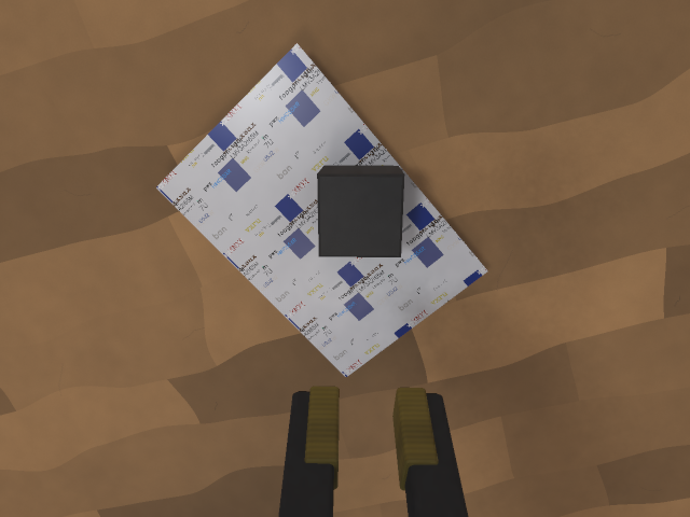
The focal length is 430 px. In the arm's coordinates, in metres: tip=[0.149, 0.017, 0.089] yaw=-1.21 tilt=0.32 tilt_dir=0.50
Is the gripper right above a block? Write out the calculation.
Block: pixel (360, 211)
Where the gripper would land: (364, 260)
Error right in the image ≈ -0.004 m
Error up in the image ≈ 0.042 m
Image right, in the arm's axes = (cos(yaw), sin(yaw)) = (cos(-1.21), sin(-1.21)) = (0.353, -0.936)
Image up, in the arm's axes = (-sin(yaw), cos(yaw)) = (0.936, 0.353)
Move = error right × image right + error up × image up = -0.004 × (0.353, -0.936) + 0.042 × (0.936, 0.353) = (0.038, 0.019) m
Goal = tip + move = (0.149, 0.017) + (0.038, 0.019) = (0.187, 0.036) m
Length of the move = √(0.038² + 0.019²) = 0.042 m
Lined up (within 0.02 m)? 0.042 ≥ 0.02, so no
